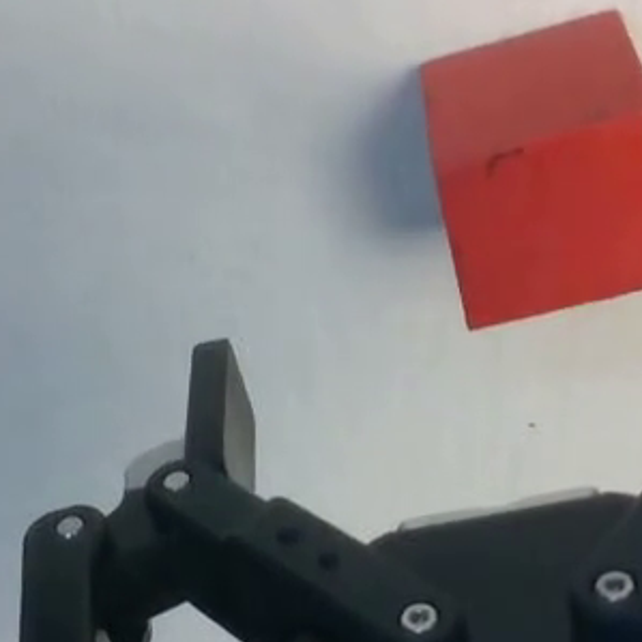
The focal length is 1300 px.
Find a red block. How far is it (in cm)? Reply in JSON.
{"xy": [546, 144], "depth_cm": 29.0}
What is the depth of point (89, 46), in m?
0.33
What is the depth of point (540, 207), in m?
0.30
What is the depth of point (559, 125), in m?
0.29
